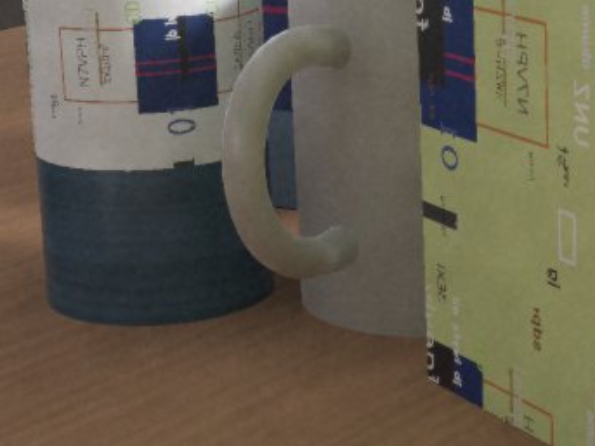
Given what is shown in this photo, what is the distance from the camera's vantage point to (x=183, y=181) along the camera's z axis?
50.0cm

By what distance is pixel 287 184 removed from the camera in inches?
23.94

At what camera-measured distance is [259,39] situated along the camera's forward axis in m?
0.512

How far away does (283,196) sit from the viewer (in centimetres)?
61.0

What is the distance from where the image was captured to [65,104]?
0.500 m

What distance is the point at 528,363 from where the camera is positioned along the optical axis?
41.9 cm

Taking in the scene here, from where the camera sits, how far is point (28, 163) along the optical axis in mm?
684
